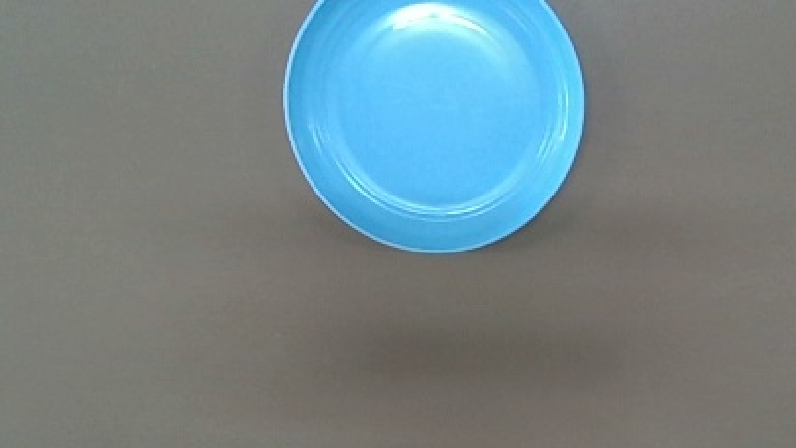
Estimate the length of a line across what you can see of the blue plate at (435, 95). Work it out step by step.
True size ≈ 19.5 cm
Opposite edges: (285, 101), (582, 101)
Apparent size = 582 - 285 = 297 px
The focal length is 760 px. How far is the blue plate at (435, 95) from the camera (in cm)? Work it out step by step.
Depth = focal length × true size / apparent size = 760 × 19.5 / 297 = 49.9 cm
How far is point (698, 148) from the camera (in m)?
0.527
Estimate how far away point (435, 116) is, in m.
0.519
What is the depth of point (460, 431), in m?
0.590
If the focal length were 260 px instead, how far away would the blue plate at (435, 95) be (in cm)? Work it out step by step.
Depth = focal length × true size / apparent size = 260 × 19.5 / 297 = 17.1 cm
